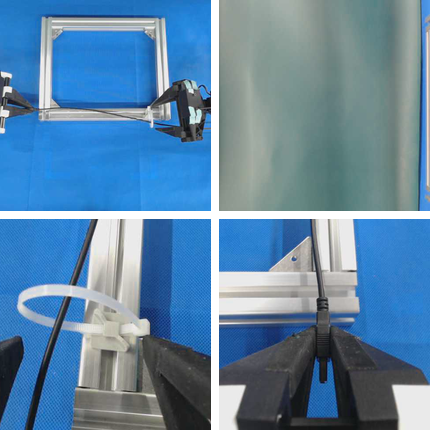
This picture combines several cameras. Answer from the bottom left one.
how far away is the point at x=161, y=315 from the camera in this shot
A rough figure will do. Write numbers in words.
Twenty-two centimetres.
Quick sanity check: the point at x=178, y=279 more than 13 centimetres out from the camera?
Yes.
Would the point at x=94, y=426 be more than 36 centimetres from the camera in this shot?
No.
